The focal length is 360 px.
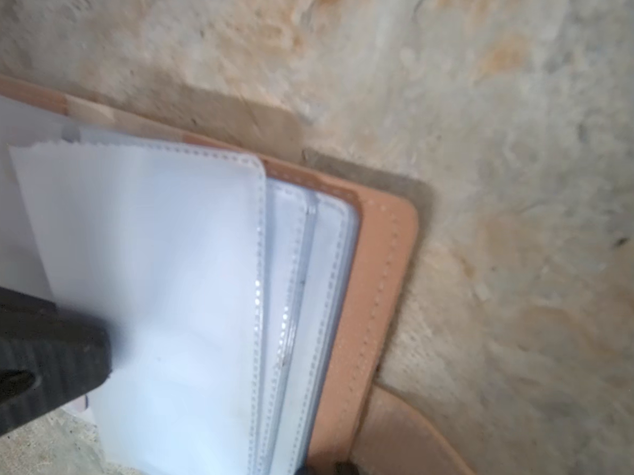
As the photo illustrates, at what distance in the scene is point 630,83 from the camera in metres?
0.06

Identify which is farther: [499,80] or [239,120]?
[239,120]

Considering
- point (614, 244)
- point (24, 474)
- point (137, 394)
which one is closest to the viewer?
point (614, 244)

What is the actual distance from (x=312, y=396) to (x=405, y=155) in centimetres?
5.7

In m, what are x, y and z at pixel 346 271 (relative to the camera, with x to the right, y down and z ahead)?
(0.007, 0.008, 0.080)

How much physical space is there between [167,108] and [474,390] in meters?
0.10

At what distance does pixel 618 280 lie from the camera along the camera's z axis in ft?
0.20

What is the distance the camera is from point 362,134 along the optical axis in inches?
3.04

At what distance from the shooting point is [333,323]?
82 mm

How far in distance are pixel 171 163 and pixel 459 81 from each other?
6.6cm

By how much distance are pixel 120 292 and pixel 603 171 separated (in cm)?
11.4

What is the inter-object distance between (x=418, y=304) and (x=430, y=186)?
0.02 meters

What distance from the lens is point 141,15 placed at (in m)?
0.10

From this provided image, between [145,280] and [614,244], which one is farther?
[145,280]

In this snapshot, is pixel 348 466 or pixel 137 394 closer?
pixel 348 466

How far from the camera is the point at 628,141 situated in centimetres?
5.9

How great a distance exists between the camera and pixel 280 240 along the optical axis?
83 millimetres

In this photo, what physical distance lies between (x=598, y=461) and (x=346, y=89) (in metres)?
0.09

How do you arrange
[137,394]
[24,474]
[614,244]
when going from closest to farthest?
[614,244]
[137,394]
[24,474]

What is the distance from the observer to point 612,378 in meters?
0.06

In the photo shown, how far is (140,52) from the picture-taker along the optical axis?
0.10 m

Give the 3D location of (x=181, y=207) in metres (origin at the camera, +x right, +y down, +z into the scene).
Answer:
(-0.033, -0.006, 0.090)

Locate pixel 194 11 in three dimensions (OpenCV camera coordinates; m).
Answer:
(-0.029, -0.048, 0.090)
